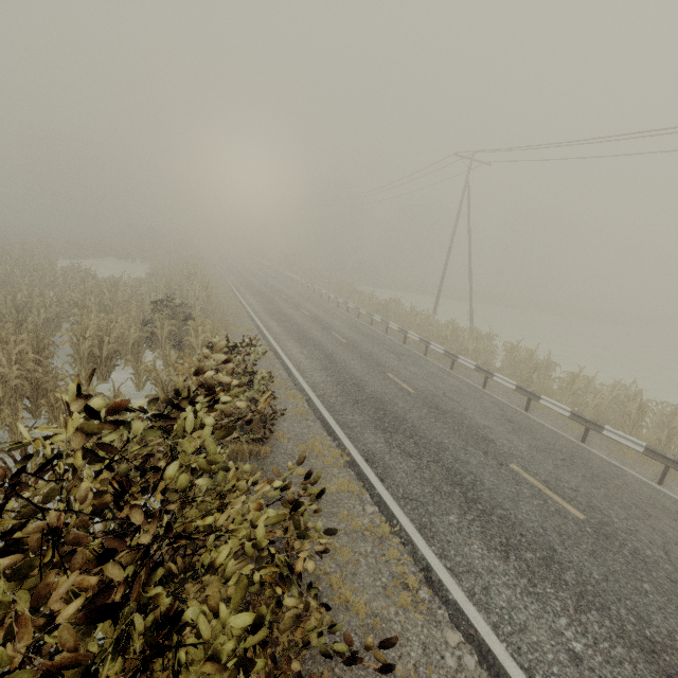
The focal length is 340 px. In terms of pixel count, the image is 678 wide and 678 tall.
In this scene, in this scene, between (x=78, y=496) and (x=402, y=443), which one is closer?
(x=78, y=496)

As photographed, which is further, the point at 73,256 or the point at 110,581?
the point at 73,256

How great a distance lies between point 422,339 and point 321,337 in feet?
17.0

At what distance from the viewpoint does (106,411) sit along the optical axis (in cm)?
207

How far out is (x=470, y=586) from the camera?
5.12 metres

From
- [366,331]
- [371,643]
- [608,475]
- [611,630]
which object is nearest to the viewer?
[371,643]

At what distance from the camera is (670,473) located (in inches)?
379

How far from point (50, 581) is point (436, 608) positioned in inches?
198

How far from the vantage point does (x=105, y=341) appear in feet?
33.2

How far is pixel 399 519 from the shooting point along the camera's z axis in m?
6.25

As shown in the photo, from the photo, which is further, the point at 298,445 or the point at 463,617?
the point at 298,445

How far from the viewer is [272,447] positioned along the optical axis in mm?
8070

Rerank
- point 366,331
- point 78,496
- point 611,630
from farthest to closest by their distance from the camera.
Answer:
point 366,331, point 611,630, point 78,496

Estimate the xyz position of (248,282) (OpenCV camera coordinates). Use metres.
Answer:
(-8.80, -5.51, 32.94)

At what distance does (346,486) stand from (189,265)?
2609 centimetres

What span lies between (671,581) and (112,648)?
26.5 feet

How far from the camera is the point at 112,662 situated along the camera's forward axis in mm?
1854

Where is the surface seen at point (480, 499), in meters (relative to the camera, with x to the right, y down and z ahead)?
(2.90, 3.30, 6.96)

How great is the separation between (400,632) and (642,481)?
8.14 m

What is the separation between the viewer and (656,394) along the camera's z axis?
19688mm

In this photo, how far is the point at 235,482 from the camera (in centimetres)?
327

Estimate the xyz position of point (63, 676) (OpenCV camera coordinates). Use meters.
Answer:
(-1.25, 1.53, 1.54)
